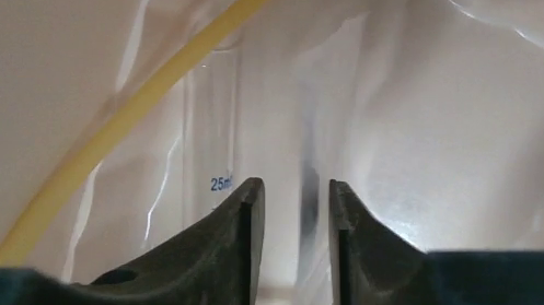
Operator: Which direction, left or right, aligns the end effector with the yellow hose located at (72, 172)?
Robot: left
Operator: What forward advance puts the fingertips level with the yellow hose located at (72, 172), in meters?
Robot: 0.039m
